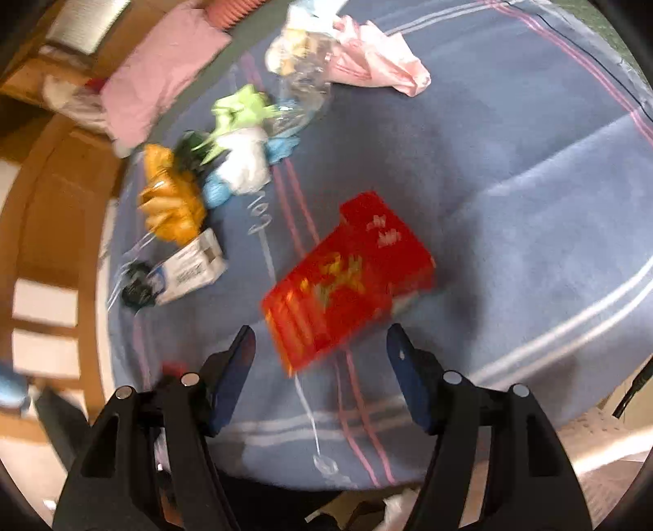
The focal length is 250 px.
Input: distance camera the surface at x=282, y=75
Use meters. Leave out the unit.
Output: 0.174
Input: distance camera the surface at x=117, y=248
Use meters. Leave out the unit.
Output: 0.485
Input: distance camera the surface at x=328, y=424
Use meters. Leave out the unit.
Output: 0.150
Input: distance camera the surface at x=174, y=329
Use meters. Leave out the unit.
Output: 0.268
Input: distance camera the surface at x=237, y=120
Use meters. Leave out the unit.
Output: 0.230
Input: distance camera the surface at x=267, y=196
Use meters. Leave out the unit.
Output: 0.219
